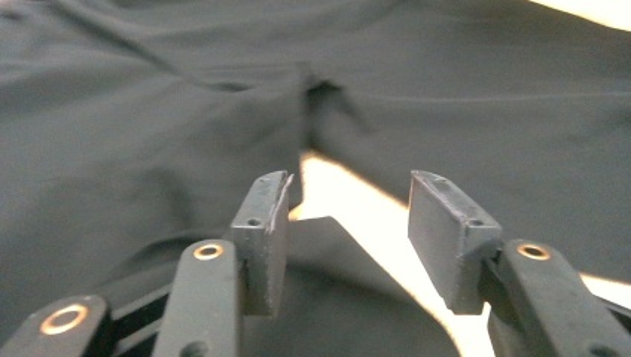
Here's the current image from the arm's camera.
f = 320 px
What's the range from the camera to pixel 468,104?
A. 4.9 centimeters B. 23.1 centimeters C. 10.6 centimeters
B. 23.1 centimeters
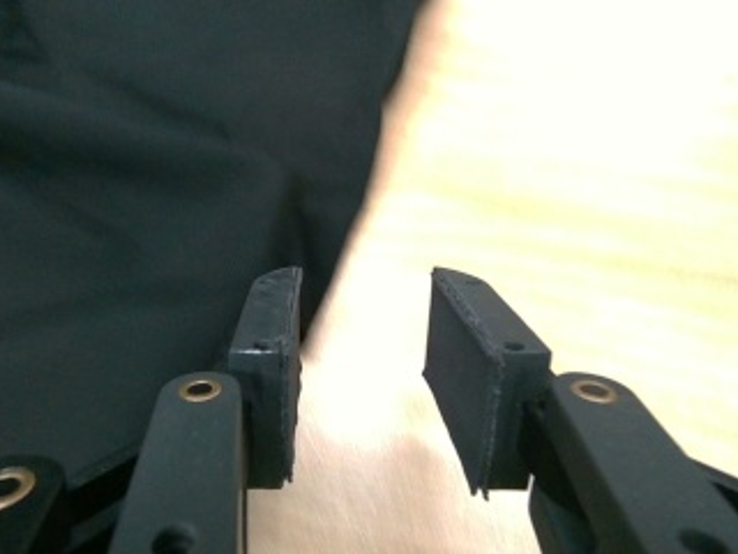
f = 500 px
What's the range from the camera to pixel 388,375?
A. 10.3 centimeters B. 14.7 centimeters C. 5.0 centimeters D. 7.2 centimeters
B. 14.7 centimeters
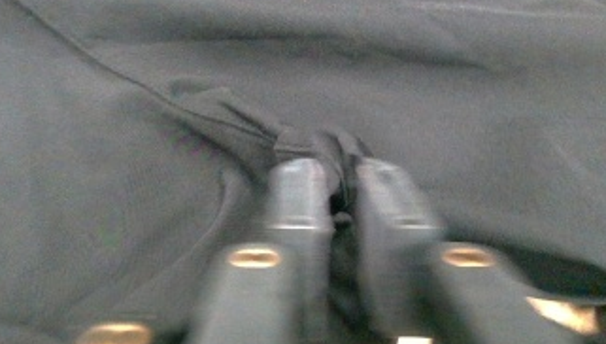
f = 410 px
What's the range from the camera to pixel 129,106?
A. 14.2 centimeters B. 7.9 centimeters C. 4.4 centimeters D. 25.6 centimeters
A. 14.2 centimeters
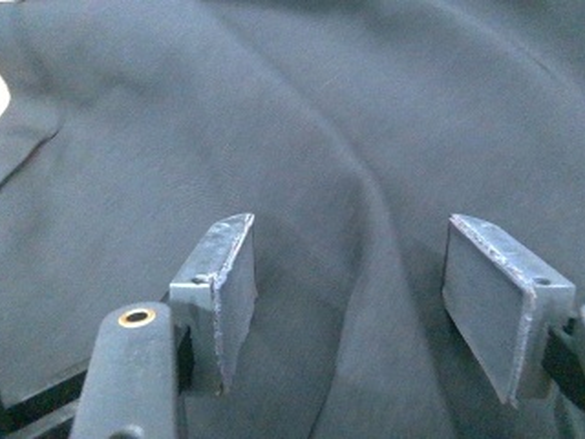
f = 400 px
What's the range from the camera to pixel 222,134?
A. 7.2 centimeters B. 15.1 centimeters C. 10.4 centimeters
B. 15.1 centimeters
